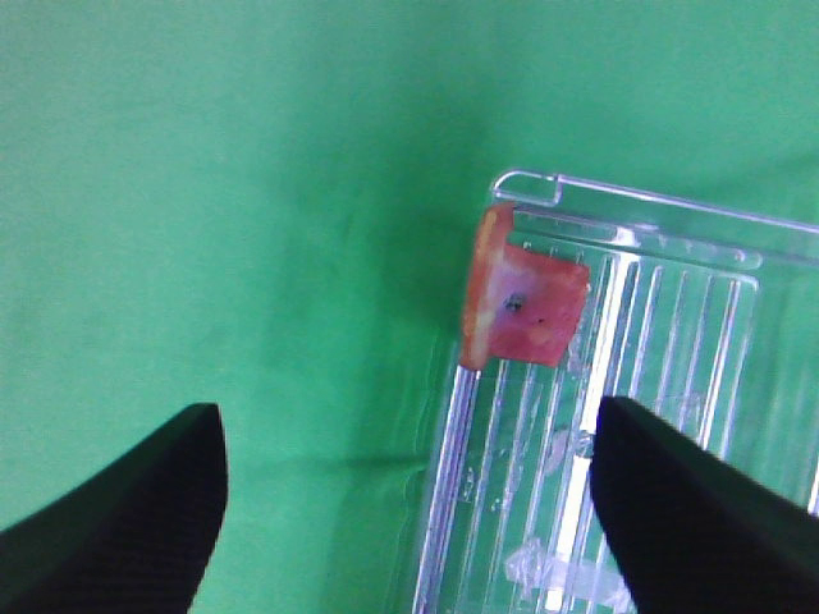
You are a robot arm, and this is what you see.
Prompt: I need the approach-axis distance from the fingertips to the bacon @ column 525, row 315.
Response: 12.1 cm.

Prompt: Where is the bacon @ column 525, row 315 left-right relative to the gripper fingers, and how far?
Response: Right by 4.7 cm.

